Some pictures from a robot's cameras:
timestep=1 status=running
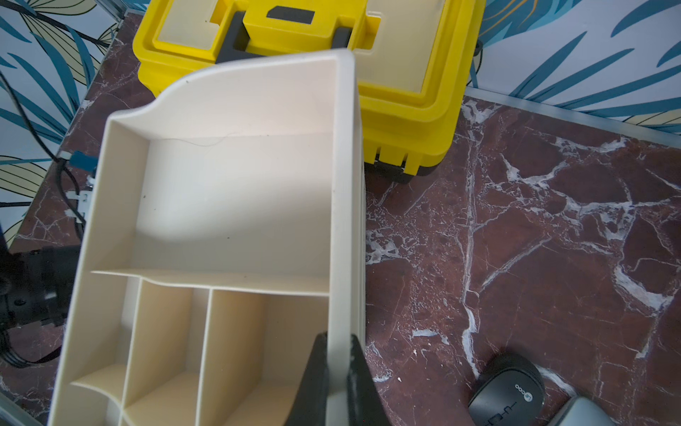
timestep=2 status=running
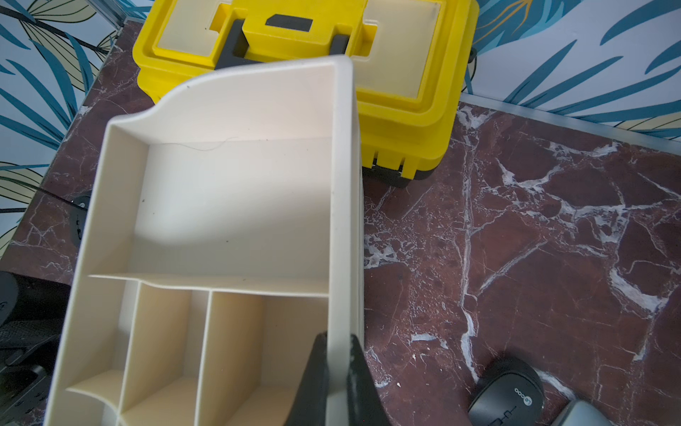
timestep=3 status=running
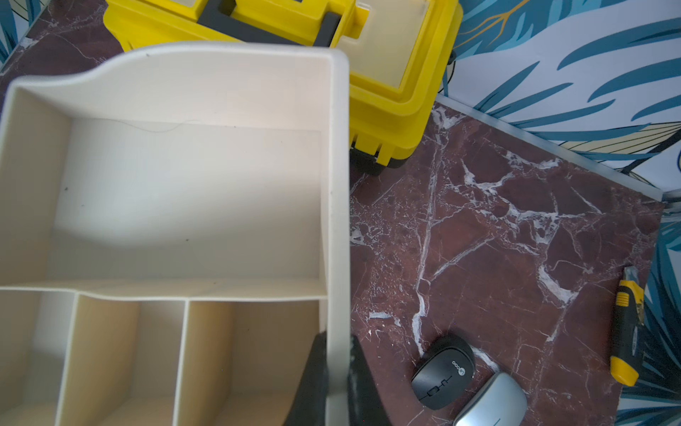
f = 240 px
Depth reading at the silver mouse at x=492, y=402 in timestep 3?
33.0 cm
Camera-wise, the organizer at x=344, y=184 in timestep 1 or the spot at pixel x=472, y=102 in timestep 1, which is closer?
the organizer at x=344, y=184 in timestep 1
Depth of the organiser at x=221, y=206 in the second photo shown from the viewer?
16.0 cm
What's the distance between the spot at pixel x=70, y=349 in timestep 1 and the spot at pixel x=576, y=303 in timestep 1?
50.8 cm
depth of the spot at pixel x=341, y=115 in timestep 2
9.7 cm
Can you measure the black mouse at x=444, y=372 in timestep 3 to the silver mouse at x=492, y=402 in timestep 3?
7.8 cm
